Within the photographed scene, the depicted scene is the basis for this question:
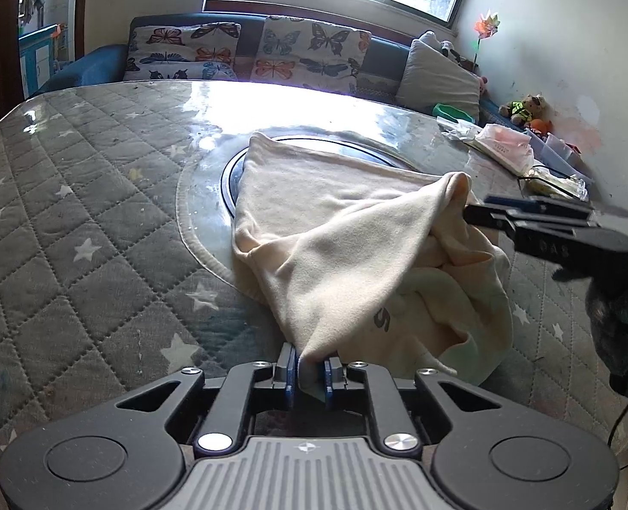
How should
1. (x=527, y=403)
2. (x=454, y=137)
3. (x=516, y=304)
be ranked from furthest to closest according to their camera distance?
1. (x=454, y=137)
2. (x=516, y=304)
3. (x=527, y=403)

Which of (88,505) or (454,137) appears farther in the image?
(454,137)

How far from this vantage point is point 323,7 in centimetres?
191.5

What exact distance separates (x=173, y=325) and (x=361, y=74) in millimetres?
1946

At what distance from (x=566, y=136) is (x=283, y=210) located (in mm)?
2025

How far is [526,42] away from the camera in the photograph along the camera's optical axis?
149.6cm

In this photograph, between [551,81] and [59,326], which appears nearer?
[59,326]

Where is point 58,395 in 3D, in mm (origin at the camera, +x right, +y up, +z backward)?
(-148, -79, -126)

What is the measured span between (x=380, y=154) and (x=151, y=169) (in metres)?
0.291

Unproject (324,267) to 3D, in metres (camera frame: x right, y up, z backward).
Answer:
(0.006, -0.007, -0.183)

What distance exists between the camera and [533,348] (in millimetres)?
233

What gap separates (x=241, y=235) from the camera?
0.234 meters

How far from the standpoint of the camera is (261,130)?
386 mm

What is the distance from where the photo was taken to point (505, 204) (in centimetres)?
22.7

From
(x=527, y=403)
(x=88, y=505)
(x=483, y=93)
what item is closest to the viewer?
(x=88, y=505)

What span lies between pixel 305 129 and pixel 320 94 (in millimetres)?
189

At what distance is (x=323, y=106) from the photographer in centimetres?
50.2

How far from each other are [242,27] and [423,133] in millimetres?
1489

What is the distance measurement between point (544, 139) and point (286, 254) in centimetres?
187.4

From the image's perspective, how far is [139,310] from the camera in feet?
0.592

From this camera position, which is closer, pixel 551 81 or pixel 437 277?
pixel 437 277

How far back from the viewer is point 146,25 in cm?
125.0

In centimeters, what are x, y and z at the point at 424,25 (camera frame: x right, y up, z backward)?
(95.9, 201.1, -212.7)
